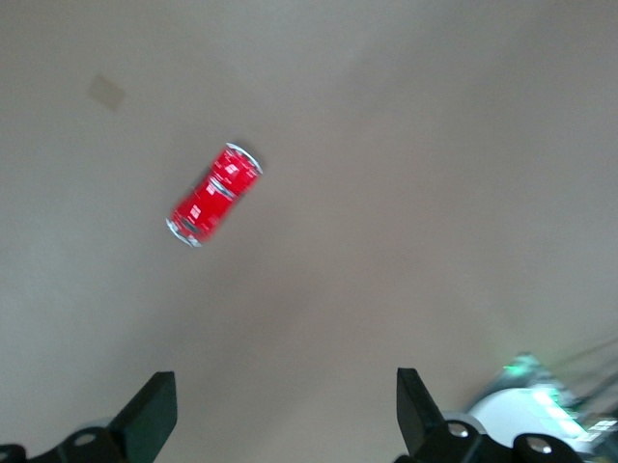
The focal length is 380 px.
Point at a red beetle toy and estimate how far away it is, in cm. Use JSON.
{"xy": [235, 171], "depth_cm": 38.7}
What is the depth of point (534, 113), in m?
0.452
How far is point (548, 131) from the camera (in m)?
0.465
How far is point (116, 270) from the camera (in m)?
0.412
